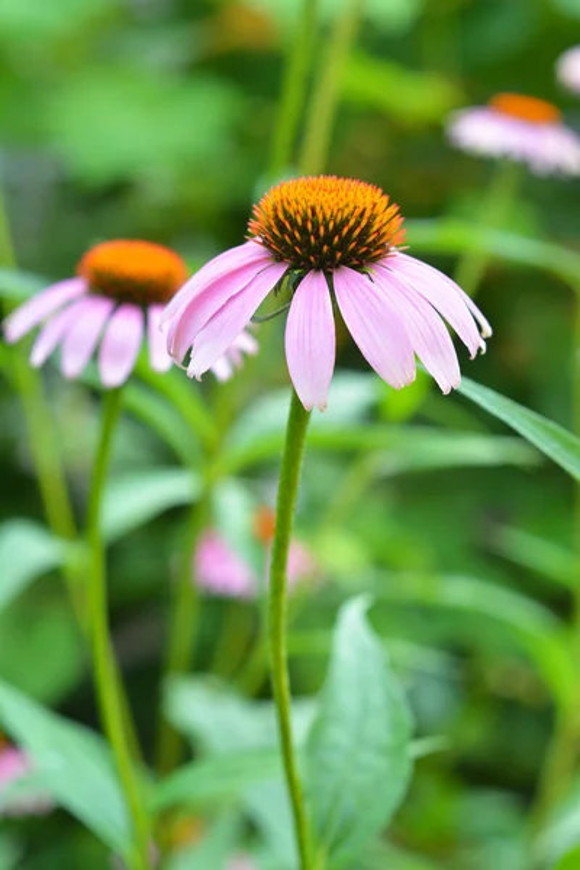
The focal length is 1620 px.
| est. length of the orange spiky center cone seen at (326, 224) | 35mm |
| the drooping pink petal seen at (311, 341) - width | 10mm |
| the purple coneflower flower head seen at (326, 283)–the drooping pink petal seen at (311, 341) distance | 25mm |
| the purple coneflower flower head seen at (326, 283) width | 63mm |
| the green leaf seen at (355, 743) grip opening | 26mm |
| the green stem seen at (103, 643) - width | 5mm |
